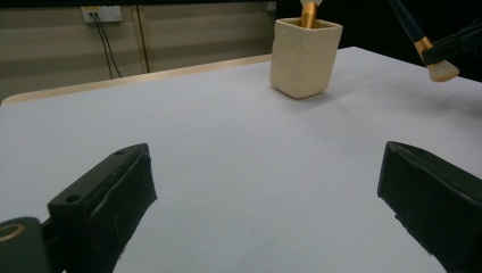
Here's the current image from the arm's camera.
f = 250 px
Prompt: In the wrist camera image, does the cup located at x=305, y=47 need to be moved right or left to be at the makeup brush located at x=442, y=71?
Response: right

Prompt: Would the cup located at x=305, y=47 be too wide for fingers opened to 6 centimeters? Write 1 for yes and 0 for no.
Response: 1

